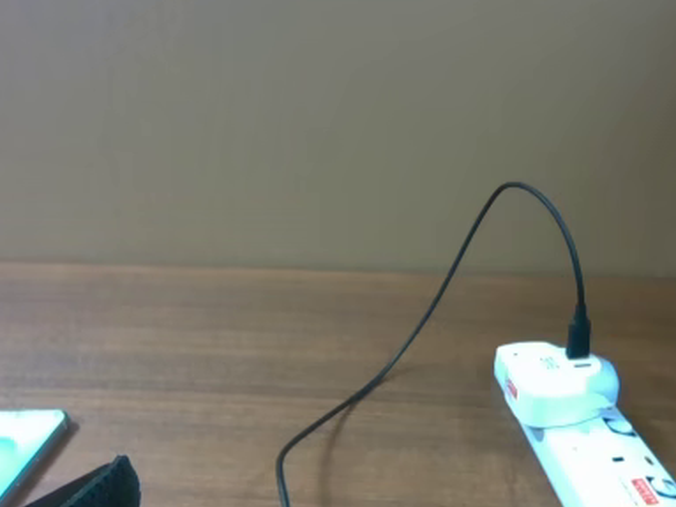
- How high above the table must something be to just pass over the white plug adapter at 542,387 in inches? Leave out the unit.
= 2.4
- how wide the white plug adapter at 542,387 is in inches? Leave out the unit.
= 2.0
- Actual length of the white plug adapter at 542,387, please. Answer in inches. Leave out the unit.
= 3.0
